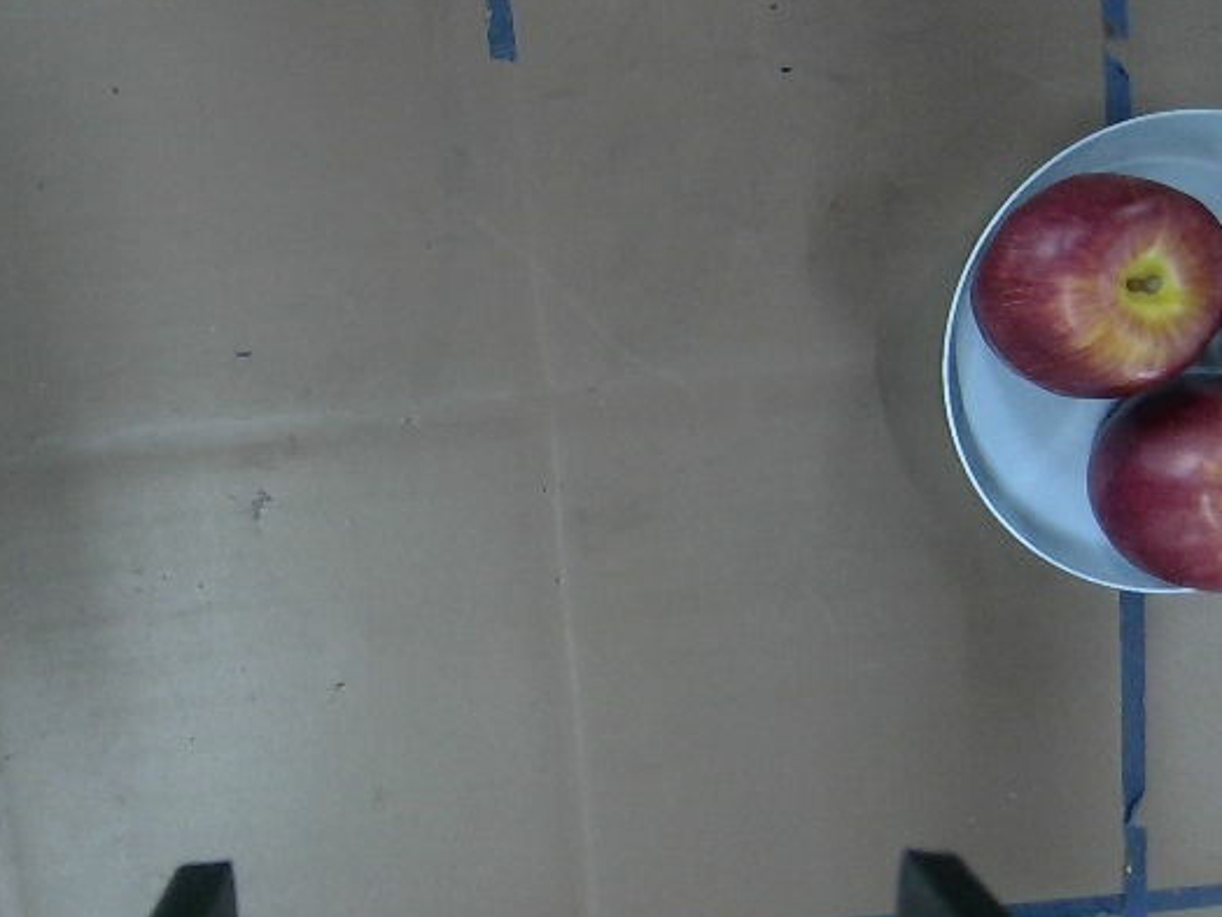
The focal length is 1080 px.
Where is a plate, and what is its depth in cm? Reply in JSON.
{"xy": [1022, 439], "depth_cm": 43.0}
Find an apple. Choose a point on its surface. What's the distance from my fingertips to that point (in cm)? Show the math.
Where the fingertips would meet: pixel (561, 886), depth ≈ 16.0 cm
Apple: pixel (1099, 276), depth ≈ 35.8 cm
Ahead = object depth - fingertip depth = 35.8 - 16.0 = 19.8 cm
Right of the fingertips ≈ 19.4 cm
Down from the fingertips ≈ -13.1 cm
Straight-line distance = √(ahead² + right² + down²) = √(19.8² + 19.4² + (-13.1)²) = 30.7 cm
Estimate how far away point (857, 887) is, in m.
0.46
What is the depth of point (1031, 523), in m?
0.43
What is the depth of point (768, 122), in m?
0.42
